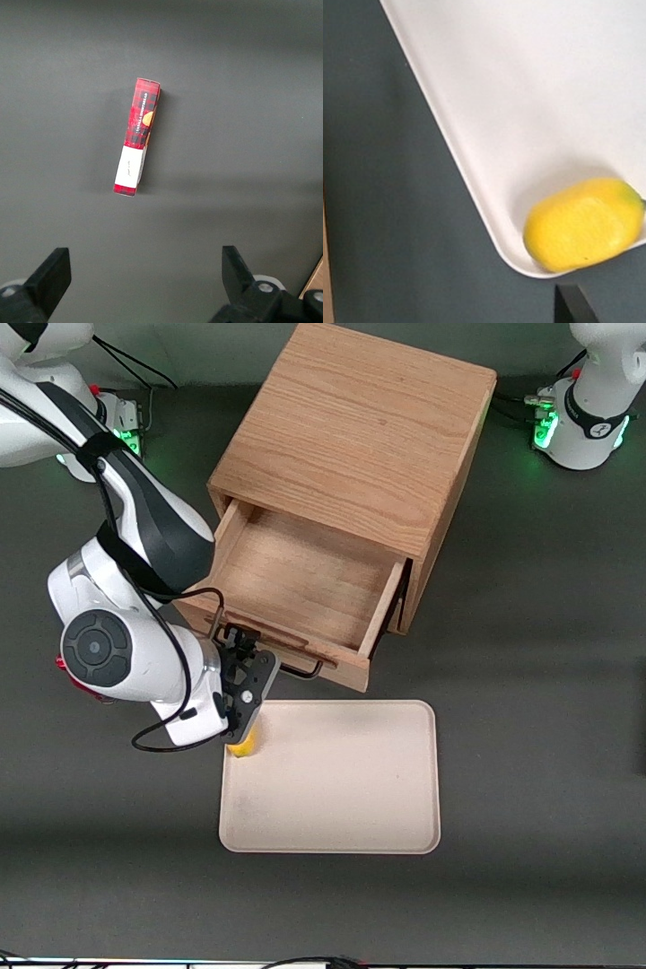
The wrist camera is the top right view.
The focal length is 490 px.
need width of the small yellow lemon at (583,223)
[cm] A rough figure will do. ~5 cm.
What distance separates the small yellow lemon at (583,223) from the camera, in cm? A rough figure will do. ~31 cm.
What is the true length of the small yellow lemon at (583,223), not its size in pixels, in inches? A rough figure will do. ~3 in.
